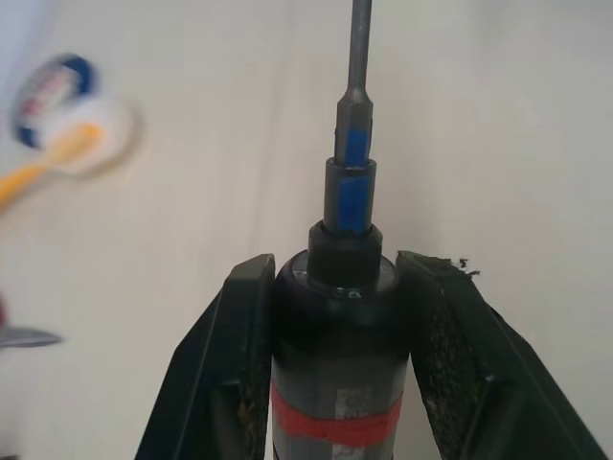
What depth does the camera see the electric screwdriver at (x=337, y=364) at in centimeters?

~7.6 centimetres

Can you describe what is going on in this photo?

A dark gripper is around a cylindrical tool with a thin metal shaft pointing away, above a pale surface. The tool has blue marks near its shaft and a red band on its body. Some blurry items, including a long yellow-orange one, are off to the left.

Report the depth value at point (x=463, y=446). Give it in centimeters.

~6.3 centimetres

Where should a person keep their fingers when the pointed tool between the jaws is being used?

Away from the tip

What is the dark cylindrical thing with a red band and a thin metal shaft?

It looks like an electric screwdriver with a bit fitted in its end.

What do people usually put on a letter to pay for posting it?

A postage stamp

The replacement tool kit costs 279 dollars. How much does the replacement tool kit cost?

279 dollars

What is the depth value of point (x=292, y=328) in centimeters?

~8.0 centimetres

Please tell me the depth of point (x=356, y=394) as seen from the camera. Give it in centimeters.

~8.0 centimetres

